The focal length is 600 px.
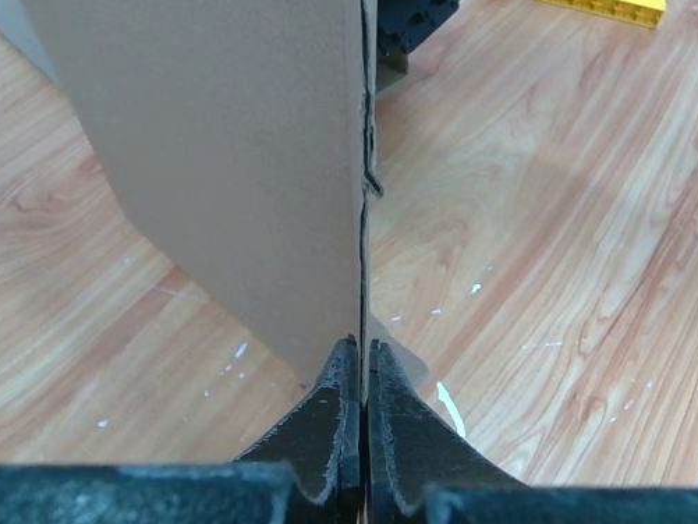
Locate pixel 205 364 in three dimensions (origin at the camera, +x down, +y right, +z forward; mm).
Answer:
(50, -69, 292)

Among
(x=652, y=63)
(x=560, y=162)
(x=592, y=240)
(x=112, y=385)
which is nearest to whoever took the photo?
(x=112, y=385)

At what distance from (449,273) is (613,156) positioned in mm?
141

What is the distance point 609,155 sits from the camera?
14.63 inches

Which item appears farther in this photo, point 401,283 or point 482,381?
point 401,283

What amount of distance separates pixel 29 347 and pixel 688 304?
0.338 meters

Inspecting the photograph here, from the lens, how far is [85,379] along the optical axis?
0.287m

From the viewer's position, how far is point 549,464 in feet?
0.877

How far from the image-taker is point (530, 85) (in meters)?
0.405

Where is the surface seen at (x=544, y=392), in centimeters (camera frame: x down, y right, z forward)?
(6.3, 9.5, 28.6)

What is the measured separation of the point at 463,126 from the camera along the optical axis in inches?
15.07

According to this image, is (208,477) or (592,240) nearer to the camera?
(208,477)

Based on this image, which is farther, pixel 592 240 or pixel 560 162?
pixel 560 162

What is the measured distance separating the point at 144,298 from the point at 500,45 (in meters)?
0.297

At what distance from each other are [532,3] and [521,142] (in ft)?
0.486

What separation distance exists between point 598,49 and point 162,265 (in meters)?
0.334

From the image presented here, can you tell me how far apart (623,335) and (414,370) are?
0.111 metres

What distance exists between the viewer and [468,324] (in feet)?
1.004

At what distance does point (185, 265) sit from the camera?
309 millimetres

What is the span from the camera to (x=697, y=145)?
378mm

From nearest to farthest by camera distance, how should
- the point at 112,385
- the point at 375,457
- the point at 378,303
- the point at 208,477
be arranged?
the point at 208,477 → the point at 375,457 → the point at 112,385 → the point at 378,303

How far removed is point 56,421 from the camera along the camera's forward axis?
0.906ft

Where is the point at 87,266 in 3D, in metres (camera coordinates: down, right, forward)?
(0.003, -0.138, 0.322)
